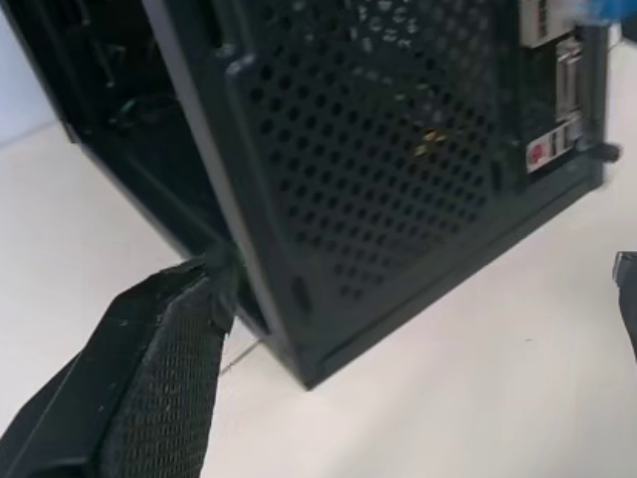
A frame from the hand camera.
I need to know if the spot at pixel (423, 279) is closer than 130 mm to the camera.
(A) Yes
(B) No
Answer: (B) No
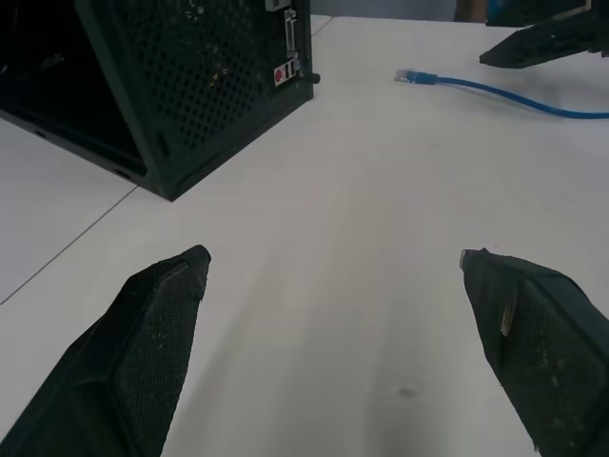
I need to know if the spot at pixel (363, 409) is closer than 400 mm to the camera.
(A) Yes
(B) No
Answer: (A) Yes
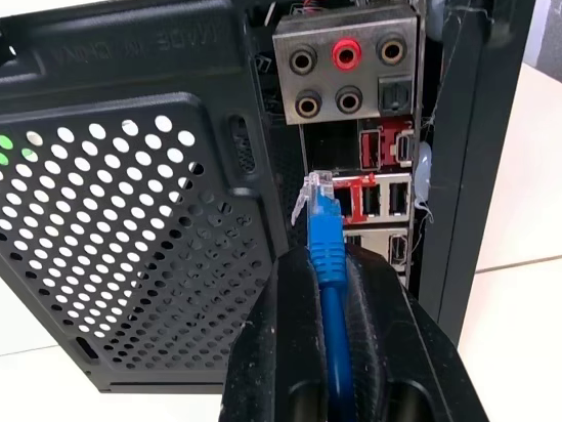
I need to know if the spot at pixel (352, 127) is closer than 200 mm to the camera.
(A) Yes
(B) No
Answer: (A) Yes
